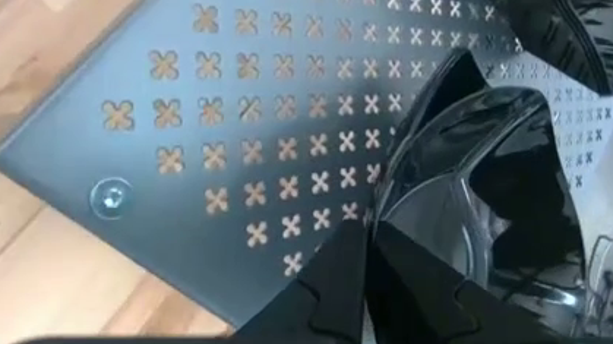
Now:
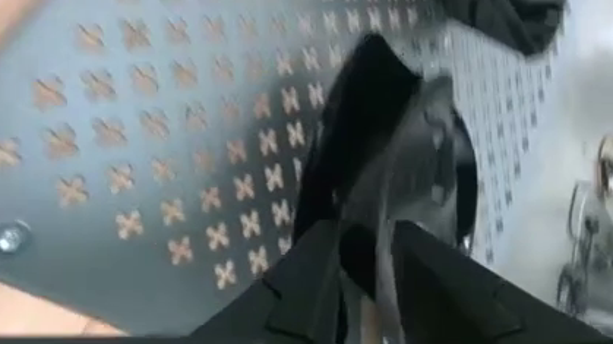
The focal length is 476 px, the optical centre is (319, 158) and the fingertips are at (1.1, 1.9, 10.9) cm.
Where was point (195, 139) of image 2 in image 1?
[283, 130]
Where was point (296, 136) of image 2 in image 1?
[372, 142]
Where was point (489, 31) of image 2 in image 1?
[563, 65]
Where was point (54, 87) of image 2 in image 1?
[170, 60]
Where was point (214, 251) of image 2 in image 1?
[286, 239]
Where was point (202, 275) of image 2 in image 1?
[272, 262]
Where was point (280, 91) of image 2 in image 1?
[364, 96]
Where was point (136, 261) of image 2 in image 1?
[217, 238]
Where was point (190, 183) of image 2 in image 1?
[274, 170]
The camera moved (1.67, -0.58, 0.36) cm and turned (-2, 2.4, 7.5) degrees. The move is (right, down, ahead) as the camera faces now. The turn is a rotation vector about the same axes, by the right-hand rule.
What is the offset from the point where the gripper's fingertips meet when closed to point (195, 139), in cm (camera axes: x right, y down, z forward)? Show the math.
In image 1: (283, 130)
Lens distortion: small
With the camera's turn undone = (283, 130) rotated by (2, -2.4, -7.5) degrees = (258, 119)
Disparity in x = 258 − 195 = 63 px
Pixels from centre = 258 − 319 = -61 px
Depth = (focal length × move right − pixels from centre × move ahead) / disparity = (476 × 1.67 − (-61) × 0.36) / 63 = (794.92 − (-21.96)) / 63 = 816.88 / 63 = 13.0 cm
Right of the camera = (x − centre x) × depth / focal length = (195 − 319) × 13.0 / 476 = -3.4 cm
Down from the camera = (y − centre y) × depth / focal length = (139 − 158) × 13.0 / 476 = -0.5 cm
From the fingertips = (right, down, depth) − fingertips = (-3.4, -0.5, 13.0) − (1.1, 1.9, 10.9) = (-4.5, -2.4, 2.1) cm
Is that point where the fingertips would close? no
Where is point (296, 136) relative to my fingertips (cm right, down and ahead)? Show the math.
In image 1: (372, 142)
Lens distortion: small
With the camera's turn undone = (372, 142) rotated by (2, -2.4, -7.5) degrees = (348, 120)
Disparity in x = 348 − 296 = 52 px
Pixels from centre = 348 − 319 = 29 px
Depth = (focal length × move right − pixels from centre × move ahead) / disparity = (476 × 1.67 − 29 × 0.36) / 52 = (794.92 − 10.44) / 52 = 784.48 / 52 = 15.1 cm
Right of the camera = (x − centre x) × depth / focal length = (296 − 319) × 15.1 / 476 = -0.7 cm
Down from the camera = (y − centre y) × depth / focal length = (136 − 158) × 15.1 / 476 = -0.7 cm
From the fingertips = (right, down, depth) − fingertips = (-0.7, -0.7, 15.1) − (1.1, 1.9, 10.9) = (-1.8, -2.6, 4.2) cm
Is that point where the fingertips would close? no
